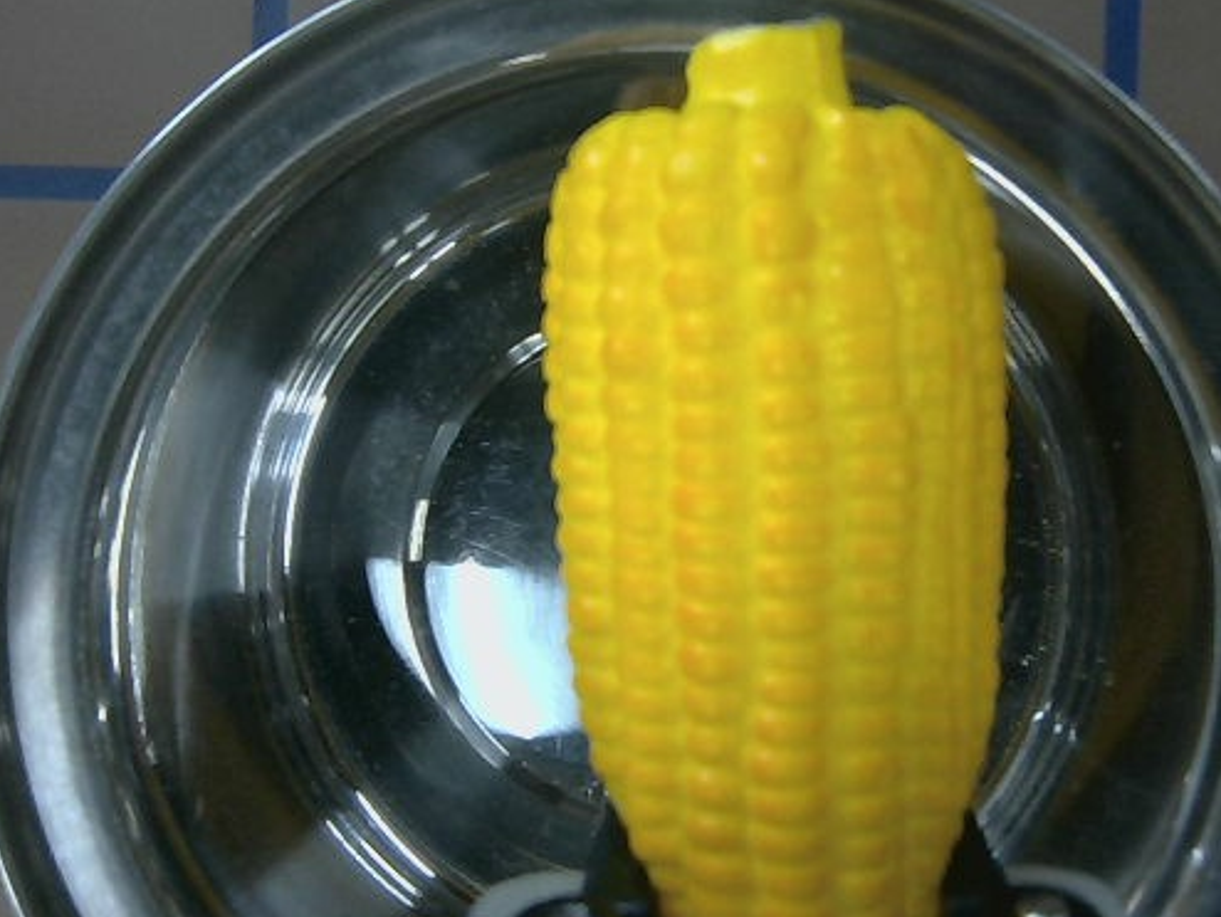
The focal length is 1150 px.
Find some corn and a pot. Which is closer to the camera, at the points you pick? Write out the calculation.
Corn: pixel (777, 357), depth ≈ 12.0 cm
Pot: pixel (268, 676), depth ≈ 25.8 cm
Comparison: 12.0 < 25.8
Answer: corn
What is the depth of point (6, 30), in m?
0.328
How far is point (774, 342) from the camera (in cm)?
12.0
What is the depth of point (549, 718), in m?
0.292
